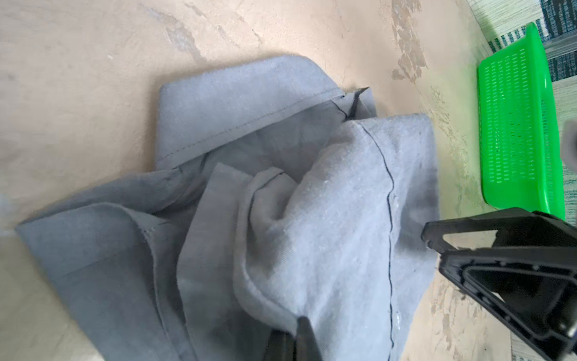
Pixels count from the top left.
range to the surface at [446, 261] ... 6.6 in
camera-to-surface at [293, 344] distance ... 3.1 in
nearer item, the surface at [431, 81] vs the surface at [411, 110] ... The surface at [411, 110]
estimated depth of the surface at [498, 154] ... 19.9 in
